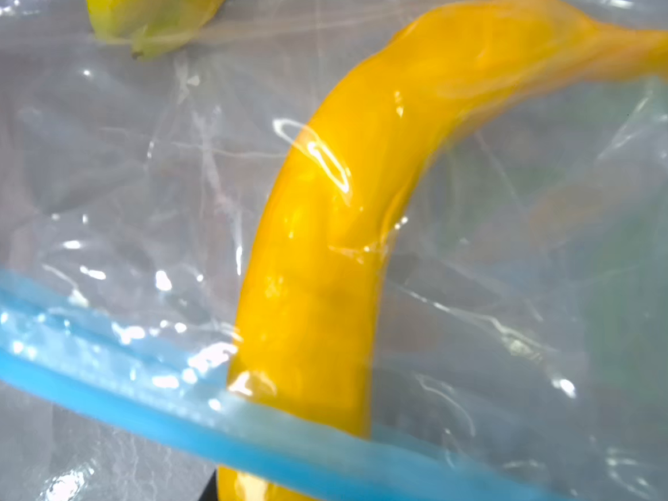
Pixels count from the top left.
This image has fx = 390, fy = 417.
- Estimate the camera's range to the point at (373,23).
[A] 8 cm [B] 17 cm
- B
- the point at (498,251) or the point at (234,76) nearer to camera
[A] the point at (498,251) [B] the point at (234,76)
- A
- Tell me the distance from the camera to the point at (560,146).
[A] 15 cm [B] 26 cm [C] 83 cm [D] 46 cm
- A
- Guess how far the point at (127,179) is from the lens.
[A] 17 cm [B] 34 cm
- A
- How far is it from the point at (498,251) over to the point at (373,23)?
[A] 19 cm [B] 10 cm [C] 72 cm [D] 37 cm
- B
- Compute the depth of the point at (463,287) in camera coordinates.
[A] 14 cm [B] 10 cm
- A
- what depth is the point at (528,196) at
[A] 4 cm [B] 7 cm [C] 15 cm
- C
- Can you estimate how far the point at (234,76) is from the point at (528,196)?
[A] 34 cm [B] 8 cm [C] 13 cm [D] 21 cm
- C
